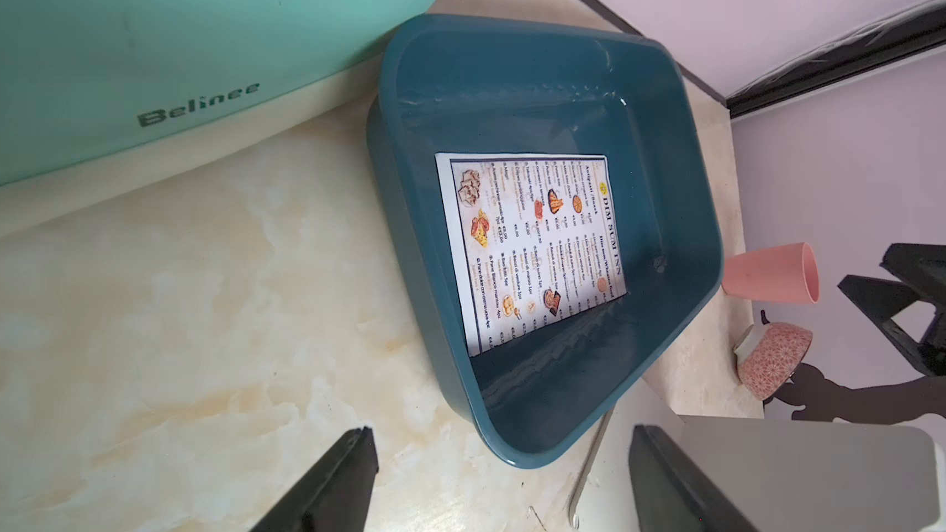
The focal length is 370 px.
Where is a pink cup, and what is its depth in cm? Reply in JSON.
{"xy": [769, 274], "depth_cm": 50.8}
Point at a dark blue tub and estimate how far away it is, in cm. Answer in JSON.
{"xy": [490, 85], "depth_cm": 28.6}
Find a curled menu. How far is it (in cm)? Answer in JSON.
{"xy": [530, 217], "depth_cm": 31.8}
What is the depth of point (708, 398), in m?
0.496
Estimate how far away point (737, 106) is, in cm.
71.1
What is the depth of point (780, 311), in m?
0.666
